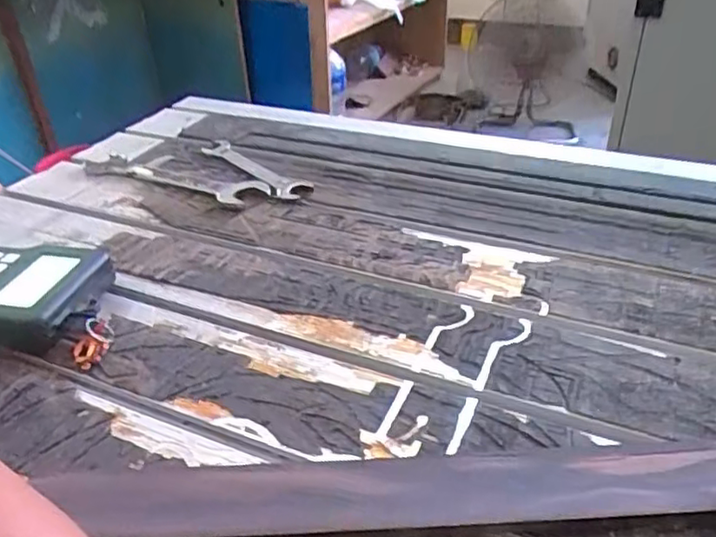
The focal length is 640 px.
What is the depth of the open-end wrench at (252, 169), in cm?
74.8
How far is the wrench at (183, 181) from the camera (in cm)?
73.9
